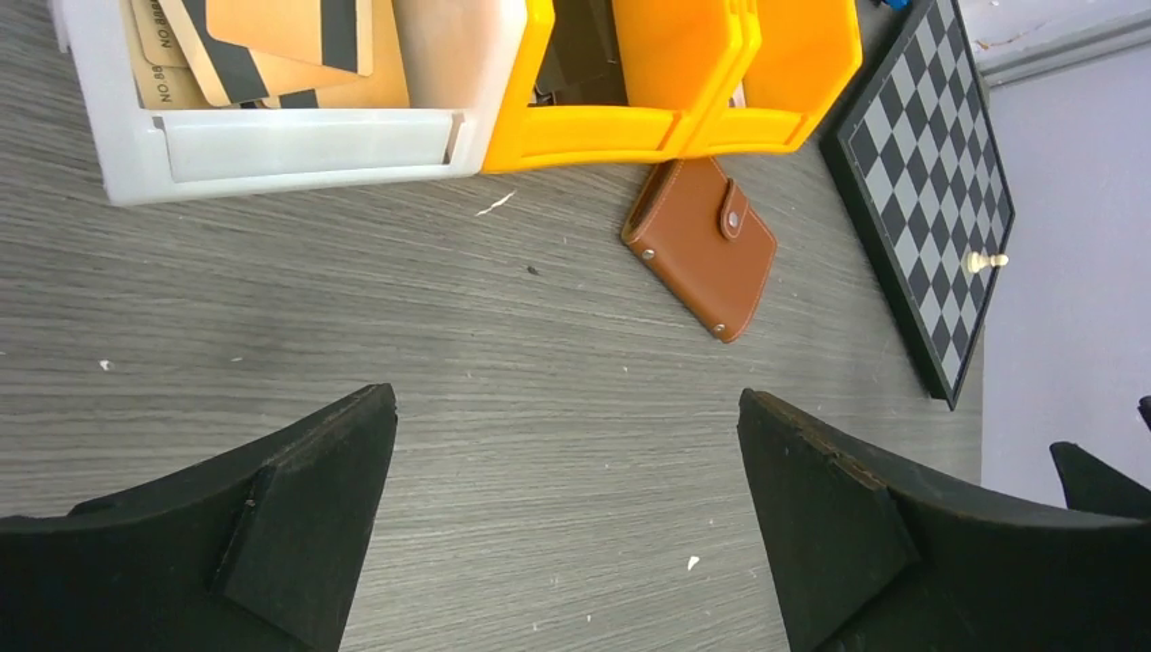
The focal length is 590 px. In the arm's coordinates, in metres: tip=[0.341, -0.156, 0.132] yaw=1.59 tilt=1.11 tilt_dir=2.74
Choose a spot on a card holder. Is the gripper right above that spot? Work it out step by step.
Card holder: at (696, 234)
Where the gripper would land: (386, 391)
Offset right in the picture ≈ 0.170 m
Offset up in the picture ≈ 0.087 m
Picture right, in the arm's axes = (cos(yaw), sin(yaw)) = (cos(1.59), sin(1.59)) = (-0.019, 1.000)
Picture up, in the arm's axes = (-sin(yaw), cos(yaw)) = (-1.000, -0.019)
Move = offset right × picture right + offset up × picture up = 0.170 × (-0.019, 1.000) + 0.087 × (-1.000, -0.019) = (-0.090, 0.168) m
Target = tip + move = (0.341, -0.156) + (-0.090, 0.168) = (0.251, 0.012) m
Distance to move = √((-0.090)² + 0.168²) = 0.191 m
Lined up (within 0.02 m)? 0.191 ≥ 0.02, so no
